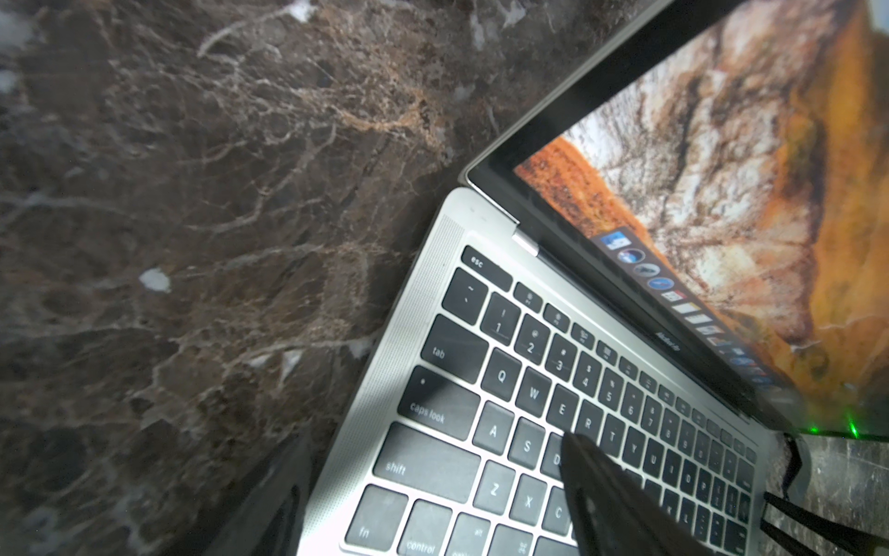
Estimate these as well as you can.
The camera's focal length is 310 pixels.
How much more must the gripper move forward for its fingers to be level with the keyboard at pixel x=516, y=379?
Something like 32 mm.
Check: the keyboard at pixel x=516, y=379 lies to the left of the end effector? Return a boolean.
False
